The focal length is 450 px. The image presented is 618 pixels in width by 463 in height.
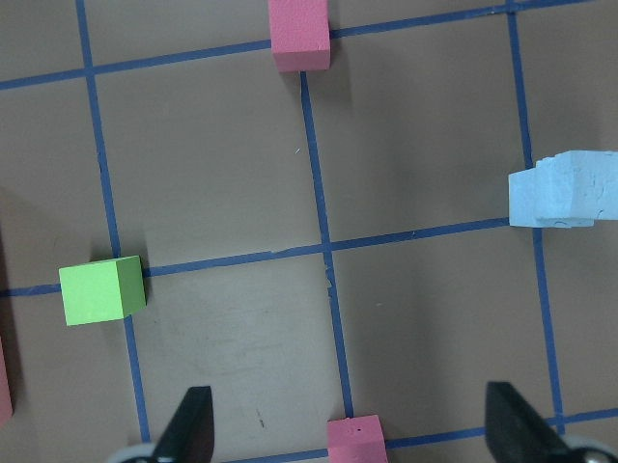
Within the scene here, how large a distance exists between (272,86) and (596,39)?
0.367m

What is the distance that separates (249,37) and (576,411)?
0.570 m

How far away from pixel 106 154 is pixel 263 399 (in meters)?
0.335

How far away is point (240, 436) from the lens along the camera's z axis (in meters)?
0.522

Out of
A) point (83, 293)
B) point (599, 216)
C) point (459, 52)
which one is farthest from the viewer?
point (459, 52)

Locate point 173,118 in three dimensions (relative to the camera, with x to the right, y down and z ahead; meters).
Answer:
(-0.157, -0.131, 0.510)

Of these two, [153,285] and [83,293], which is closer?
[83,293]

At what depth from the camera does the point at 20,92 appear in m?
0.512

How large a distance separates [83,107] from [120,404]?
0.347 m

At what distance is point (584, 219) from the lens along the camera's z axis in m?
0.402

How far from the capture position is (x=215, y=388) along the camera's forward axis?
521 mm

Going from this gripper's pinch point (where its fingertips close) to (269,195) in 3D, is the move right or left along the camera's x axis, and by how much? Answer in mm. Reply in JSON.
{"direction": "left", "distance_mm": 60}

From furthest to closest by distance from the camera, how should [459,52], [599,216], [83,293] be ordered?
1. [459,52]
2. [83,293]
3. [599,216]

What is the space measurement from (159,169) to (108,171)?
2.33 inches

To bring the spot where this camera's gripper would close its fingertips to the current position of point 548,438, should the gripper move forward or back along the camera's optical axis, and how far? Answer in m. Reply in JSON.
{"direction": "back", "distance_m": 0.050}

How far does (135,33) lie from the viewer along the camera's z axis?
0.507 metres

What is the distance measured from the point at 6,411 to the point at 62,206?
24.4 cm

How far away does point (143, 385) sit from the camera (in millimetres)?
522

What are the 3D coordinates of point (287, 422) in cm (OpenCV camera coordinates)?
(-2.8, 22.0, 52.1)

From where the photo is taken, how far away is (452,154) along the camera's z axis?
507mm

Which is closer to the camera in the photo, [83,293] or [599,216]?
[599,216]

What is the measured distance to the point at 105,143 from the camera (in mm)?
512

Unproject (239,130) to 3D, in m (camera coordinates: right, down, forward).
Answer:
(-0.081, -0.117, 0.510)

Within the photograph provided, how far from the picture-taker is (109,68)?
509mm

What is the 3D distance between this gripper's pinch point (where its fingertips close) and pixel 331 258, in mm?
354

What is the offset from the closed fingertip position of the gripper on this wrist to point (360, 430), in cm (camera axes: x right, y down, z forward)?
(4.1, 15.8, 32.8)
